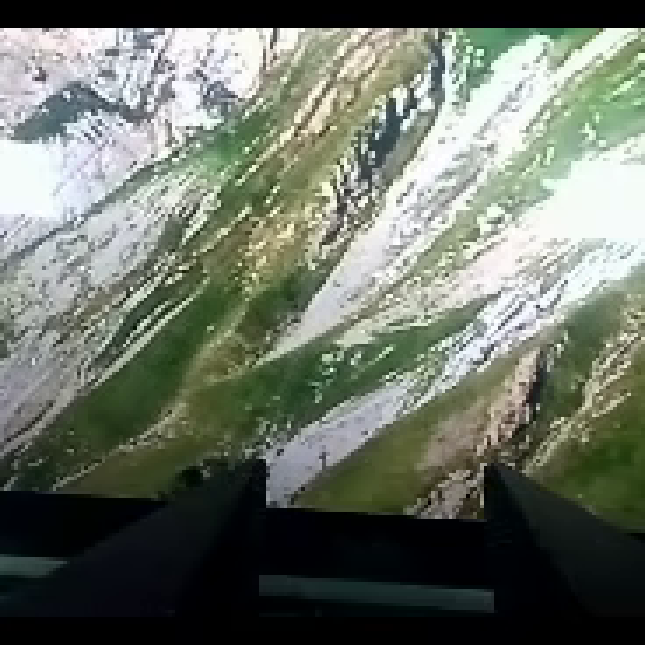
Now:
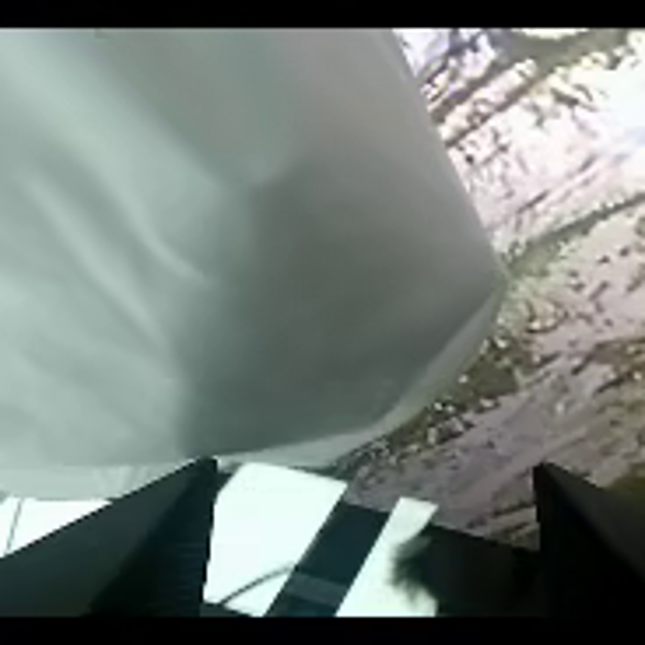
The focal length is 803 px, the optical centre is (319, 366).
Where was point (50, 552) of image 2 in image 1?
on the gripper
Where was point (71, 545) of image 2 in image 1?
on the gripper
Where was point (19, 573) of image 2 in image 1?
on the gripper
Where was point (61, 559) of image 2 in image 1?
on the gripper
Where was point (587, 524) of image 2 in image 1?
on the gripper
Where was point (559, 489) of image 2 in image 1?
on the gripper
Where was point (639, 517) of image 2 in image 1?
on the gripper
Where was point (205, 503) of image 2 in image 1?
on the gripper
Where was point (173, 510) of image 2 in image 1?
on the gripper
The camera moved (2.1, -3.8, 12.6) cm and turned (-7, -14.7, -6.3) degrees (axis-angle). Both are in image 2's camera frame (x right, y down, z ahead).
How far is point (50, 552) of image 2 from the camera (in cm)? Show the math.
Same point in image 1: it moves with the camera, so can't triangulate
Depth ≈ 11.7 cm
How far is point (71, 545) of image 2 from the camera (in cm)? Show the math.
Same point in image 1: it moves with the camera, so can't triangulate
Depth ≈ 12.0 cm
